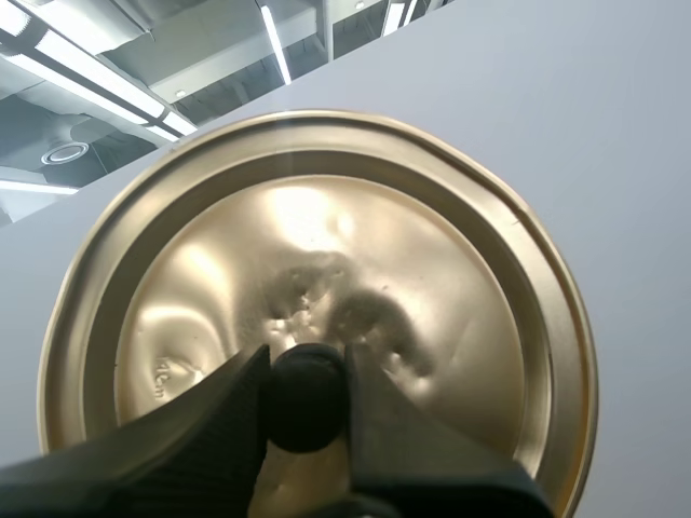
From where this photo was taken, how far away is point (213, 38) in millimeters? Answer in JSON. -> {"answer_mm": 1373}
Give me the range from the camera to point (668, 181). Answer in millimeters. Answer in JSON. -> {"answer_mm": 370}
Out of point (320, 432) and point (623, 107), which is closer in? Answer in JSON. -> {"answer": "point (320, 432)"}
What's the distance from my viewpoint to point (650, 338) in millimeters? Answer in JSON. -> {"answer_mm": 344}
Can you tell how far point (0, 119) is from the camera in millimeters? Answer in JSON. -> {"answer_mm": 1199}
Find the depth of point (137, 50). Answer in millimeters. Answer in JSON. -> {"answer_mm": 1285}
